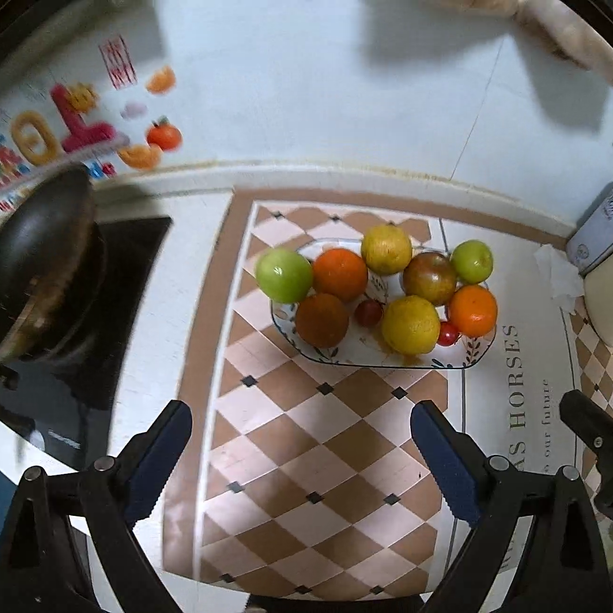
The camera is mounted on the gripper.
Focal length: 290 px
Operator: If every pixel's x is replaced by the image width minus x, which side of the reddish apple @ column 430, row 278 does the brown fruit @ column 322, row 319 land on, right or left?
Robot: right
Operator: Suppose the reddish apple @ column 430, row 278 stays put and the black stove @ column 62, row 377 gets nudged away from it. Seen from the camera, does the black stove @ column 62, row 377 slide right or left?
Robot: left
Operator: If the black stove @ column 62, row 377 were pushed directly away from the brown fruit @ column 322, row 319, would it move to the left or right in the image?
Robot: left
